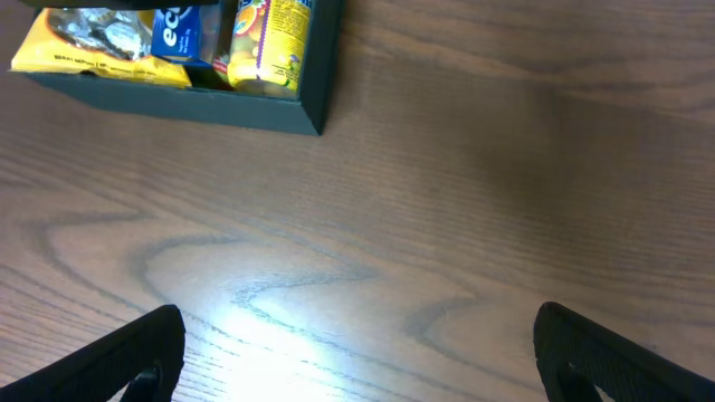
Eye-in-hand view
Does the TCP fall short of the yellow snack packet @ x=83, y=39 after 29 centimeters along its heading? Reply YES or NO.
NO
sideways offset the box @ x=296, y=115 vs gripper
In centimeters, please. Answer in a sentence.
Measured sideways from the fingers, the position of the box @ x=296, y=115 is 4 centimeters to the left.
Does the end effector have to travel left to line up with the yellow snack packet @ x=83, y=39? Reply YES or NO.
YES
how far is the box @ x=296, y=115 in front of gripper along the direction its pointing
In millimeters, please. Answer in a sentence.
Along the tool axis, the box @ x=296, y=115 sits beyond the tool tip by 182 millimeters.
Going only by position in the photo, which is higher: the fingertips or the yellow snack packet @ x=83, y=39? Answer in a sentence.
The yellow snack packet @ x=83, y=39 is higher in the photo.
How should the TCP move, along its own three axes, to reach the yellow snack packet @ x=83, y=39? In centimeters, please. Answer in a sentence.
The TCP reaches the yellow snack packet @ x=83, y=39 after a tool-frame translation of 18 centimeters to the left, 7 centimeters up and 19 centimeters forward.
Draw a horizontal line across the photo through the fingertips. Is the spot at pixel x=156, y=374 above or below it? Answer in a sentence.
The spot at pixel x=156, y=374 appears below the fingertips in the photo.
